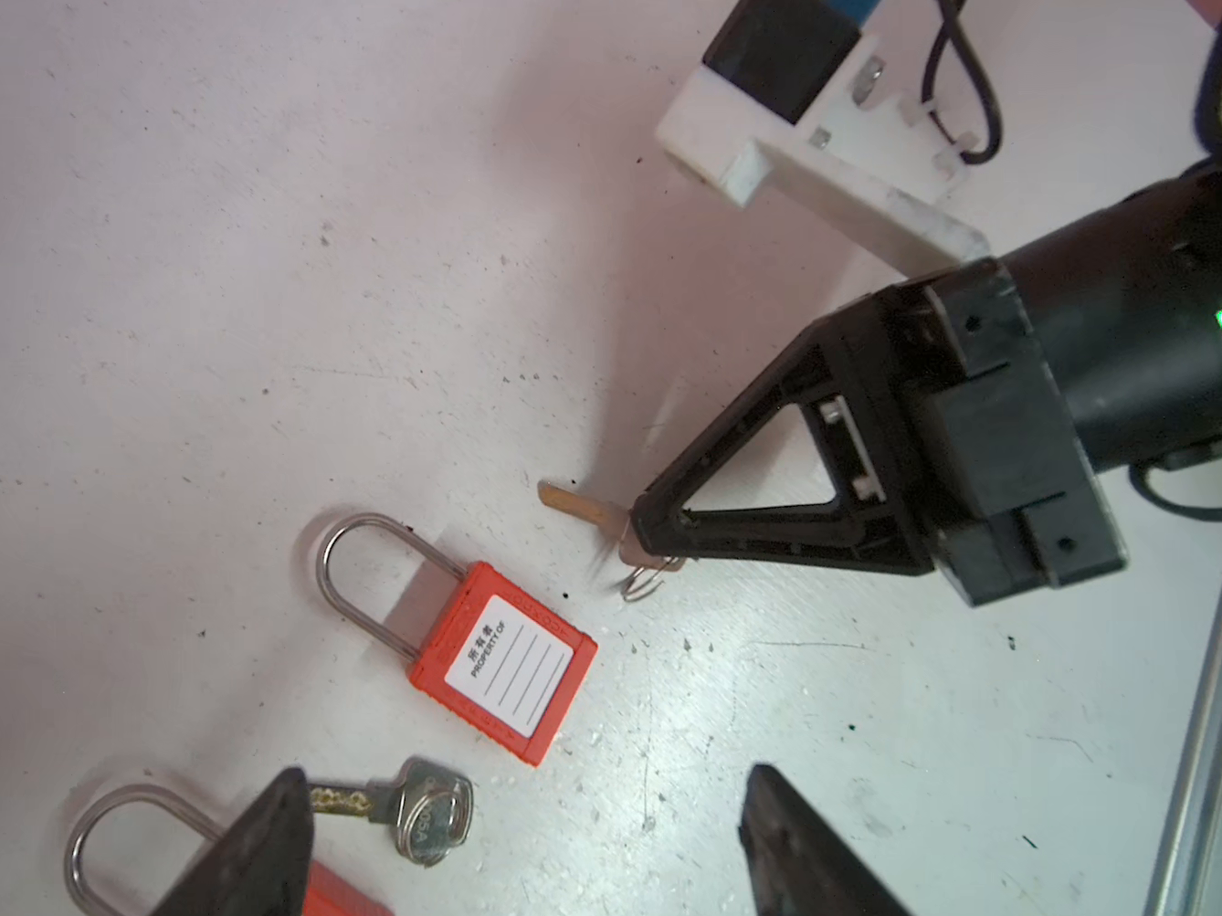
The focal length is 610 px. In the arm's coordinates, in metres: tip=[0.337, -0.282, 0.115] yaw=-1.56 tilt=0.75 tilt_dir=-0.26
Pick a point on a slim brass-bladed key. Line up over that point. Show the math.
Slim brass-bladed key: at (569, 501)
Spot straight below the gripper: (439, 719)
Gap right in the picture: about 0.044 m
Gap up in the picture: about 0.066 m
Picture right, in the arm's axes = (cos(yaw), sin(yaw)) = (cos(-1.56), sin(-1.56)) = (0.011, -1.000)
Picture up, in the arm's axes = (-sin(yaw), cos(yaw)) = (1.000, 0.011)
Move = gap right * picture right + gap up * picture up = 0.044 * (0.011, -1.000) + 0.066 * (1.000, 0.011) = (0.066, -0.043) m
Target = tip + move = (0.337, -0.282) + (0.066, -0.043) = (0.403, -0.325) m
Length of the move = sqrt(0.066^2 + (-0.043)^2) = 0.079 m
Lined up already (within 0.02 m)? 0.079 >= 0.02, so no
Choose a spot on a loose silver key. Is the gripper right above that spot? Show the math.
Loose silver key: at (427, 812)
Spot straight below the gripper: (439, 719)
Gap right in the picture: about -0.002 m
Gap up in the picture: about -0.024 m
Picture right, in the arm's axes = (cos(yaw), sin(yaw)) = (cos(-1.56), sin(-1.56)) = (0.011, -1.000)
Picture up, in the arm's axes = (-sin(yaw), cos(yaw)) = (1.000, 0.011)
Move = gap right * picture right + gap up * picture up = -0.002 * (0.011, -1.000) + (-0.024) * (1.000, 0.011) = (-0.024, 0.002) m
Target = tip + move = (0.337, -0.282) + (-0.024, 0.002) = (0.313, -0.280) m
Length of the move = sqrt((-0.024)^2 + 0.002^2) = 0.024 m
Lined up (within 0.02 m)? 0.024 >= 0.02, so no
